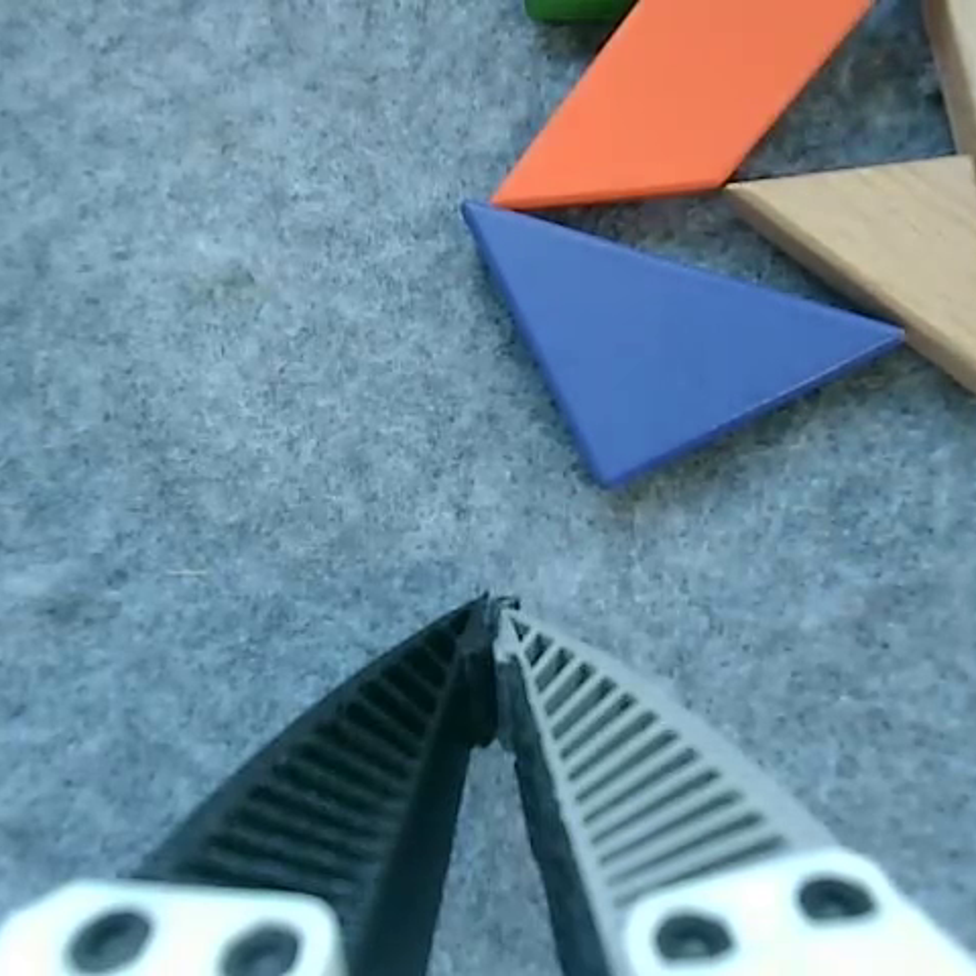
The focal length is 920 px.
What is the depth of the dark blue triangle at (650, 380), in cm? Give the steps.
True size ≈ 3.1 cm
Edges: (620, 483), (685, 264)
Size in the image = √((685 - 620)² + (483 - 264)²) = 228 px
Depth = focal length × true size / size in the image = 920 × 3.1 / 228 = 12.5 cm
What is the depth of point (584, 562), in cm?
13.4
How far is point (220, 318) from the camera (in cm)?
14.4
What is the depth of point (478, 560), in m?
0.136
